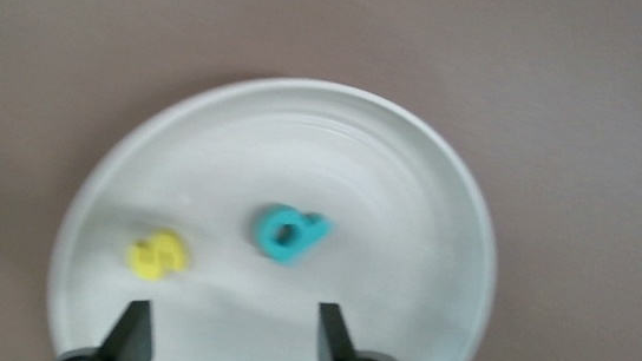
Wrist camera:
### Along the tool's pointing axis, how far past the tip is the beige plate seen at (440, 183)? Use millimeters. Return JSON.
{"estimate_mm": 51}

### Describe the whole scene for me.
A round, whitish plate sits on a plain brownish surface. On it are a small yellow piece on the left and a teal piece with a hole in it near the middle. Two dark gripper fingers show at the bottom edge.

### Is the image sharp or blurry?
It's blurry, with soft edges on everything in view.

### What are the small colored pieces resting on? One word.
Plate

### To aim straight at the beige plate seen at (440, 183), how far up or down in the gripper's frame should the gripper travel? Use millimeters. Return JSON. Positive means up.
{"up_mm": 43}

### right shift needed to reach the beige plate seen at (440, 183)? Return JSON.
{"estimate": true}

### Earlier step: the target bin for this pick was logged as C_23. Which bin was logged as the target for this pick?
The target bin was logged as C_23.

